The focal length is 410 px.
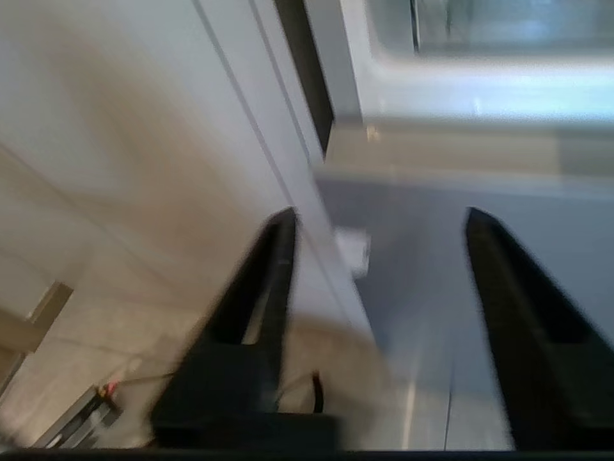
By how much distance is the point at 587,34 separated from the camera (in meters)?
0.274

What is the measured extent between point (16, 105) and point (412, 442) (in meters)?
0.927

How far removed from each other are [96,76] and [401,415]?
0.874 m

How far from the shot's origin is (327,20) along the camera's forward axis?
306 mm

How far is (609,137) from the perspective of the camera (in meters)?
0.292

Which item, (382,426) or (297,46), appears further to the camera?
(382,426)

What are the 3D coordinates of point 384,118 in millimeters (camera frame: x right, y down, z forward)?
(69, -100, 360)

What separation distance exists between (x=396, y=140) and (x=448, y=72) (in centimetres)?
6.7

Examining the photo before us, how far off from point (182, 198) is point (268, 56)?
314 mm

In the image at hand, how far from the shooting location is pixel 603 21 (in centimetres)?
26.7

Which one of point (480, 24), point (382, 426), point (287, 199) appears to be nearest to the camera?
point (480, 24)

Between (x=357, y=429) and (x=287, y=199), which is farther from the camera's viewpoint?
(x=357, y=429)

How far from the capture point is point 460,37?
0.298 meters

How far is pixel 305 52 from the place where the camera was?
36.1 centimetres

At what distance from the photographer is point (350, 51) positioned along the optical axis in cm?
32.4

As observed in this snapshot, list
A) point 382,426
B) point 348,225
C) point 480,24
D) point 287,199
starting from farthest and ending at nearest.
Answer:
point 382,426, point 287,199, point 348,225, point 480,24

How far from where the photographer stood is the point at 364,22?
0.304m

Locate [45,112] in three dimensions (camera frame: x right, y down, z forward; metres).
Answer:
(-0.317, -0.144, 0.532)

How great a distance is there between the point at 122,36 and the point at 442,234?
34.7cm

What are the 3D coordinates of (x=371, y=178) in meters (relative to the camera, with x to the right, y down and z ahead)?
(0.053, -0.043, 0.336)

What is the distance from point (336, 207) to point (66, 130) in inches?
15.22

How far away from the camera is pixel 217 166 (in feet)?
1.770

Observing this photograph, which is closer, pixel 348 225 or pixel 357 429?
pixel 348 225
